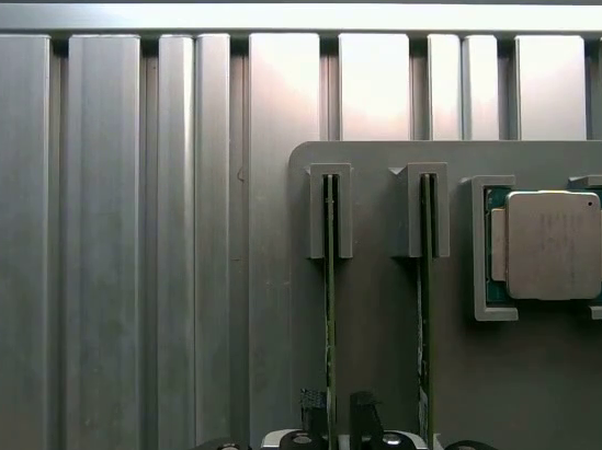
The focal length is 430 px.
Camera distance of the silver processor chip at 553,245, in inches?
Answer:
Roughly 6.6 inches
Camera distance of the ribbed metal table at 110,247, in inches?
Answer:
Roughly 7.3 inches
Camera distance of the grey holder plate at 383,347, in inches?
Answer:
Roughly 7.1 inches
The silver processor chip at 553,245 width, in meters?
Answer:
Roughly 0.038 meters
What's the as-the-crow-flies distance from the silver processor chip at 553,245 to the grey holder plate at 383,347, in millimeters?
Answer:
Roughly 79 millimeters
